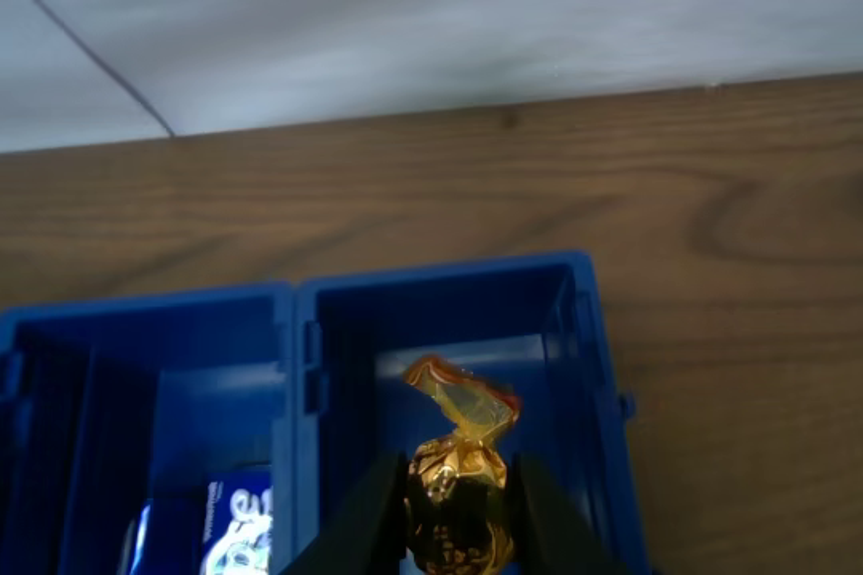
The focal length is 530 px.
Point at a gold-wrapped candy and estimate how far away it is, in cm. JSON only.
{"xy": [461, 529], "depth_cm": 8.3}
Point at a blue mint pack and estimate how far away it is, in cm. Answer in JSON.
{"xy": [237, 521], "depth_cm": 19.6}
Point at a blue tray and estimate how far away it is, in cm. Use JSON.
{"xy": [502, 313], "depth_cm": 21.5}
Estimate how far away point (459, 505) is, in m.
0.084
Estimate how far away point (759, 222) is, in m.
0.273
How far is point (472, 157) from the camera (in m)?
0.289
